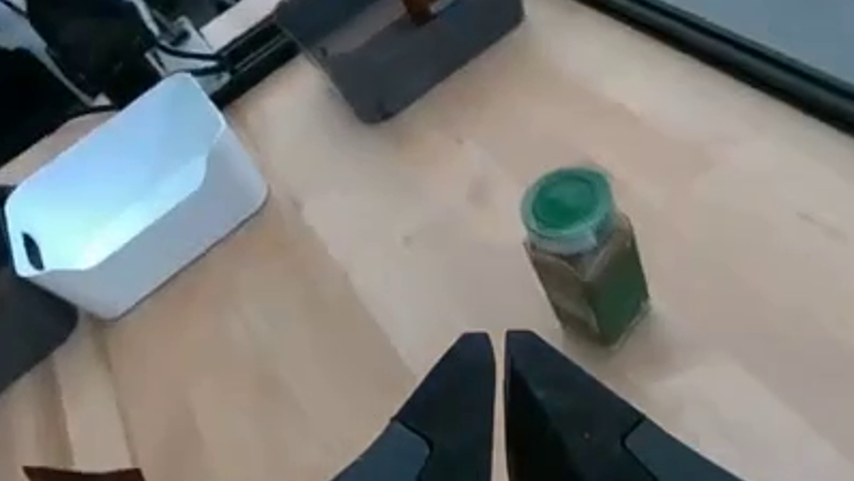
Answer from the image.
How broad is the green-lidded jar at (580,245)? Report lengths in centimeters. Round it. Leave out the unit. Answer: 5
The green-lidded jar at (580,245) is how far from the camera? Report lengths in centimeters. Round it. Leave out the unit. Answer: 32
